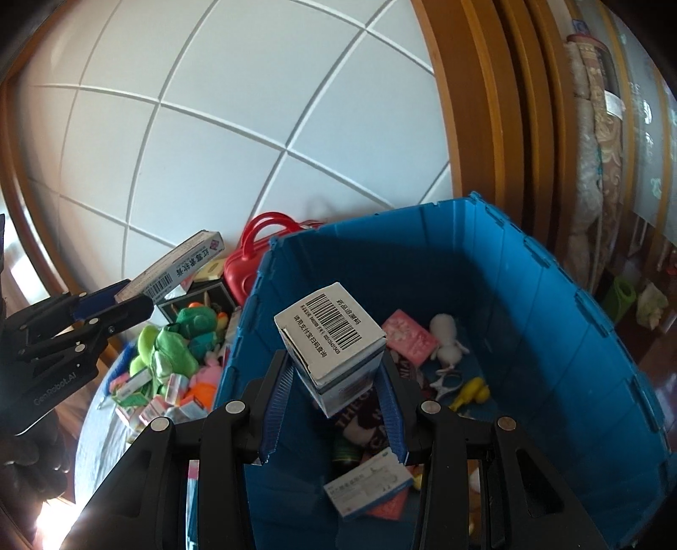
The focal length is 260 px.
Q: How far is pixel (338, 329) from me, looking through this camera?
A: It's 8.8 centimeters away.
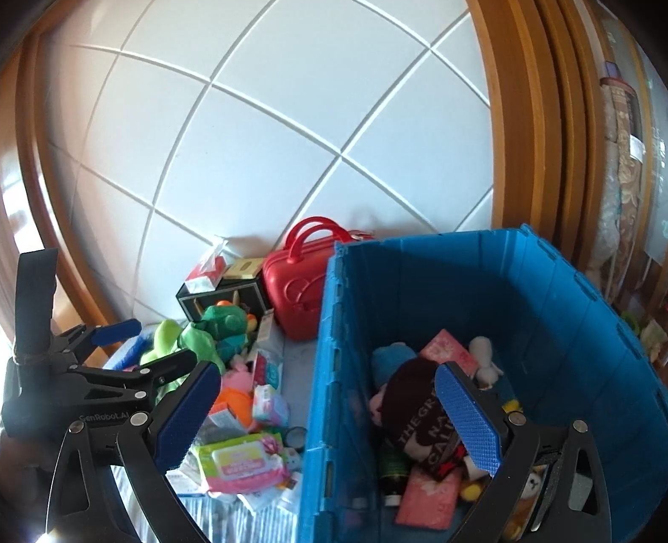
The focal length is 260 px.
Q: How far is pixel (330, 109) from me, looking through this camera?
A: It's 58.2 centimeters away.
